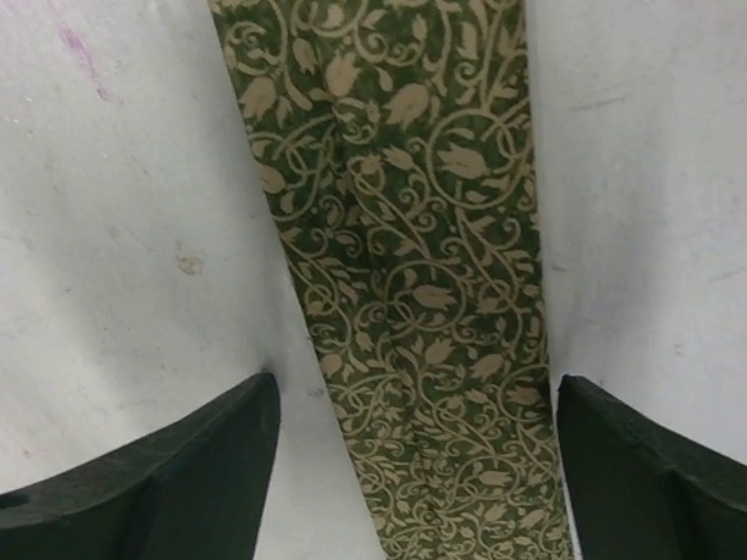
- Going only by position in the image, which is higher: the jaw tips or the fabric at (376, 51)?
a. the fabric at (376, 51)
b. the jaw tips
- a
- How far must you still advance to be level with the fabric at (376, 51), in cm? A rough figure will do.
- 1cm
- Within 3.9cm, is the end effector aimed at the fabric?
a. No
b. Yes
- a
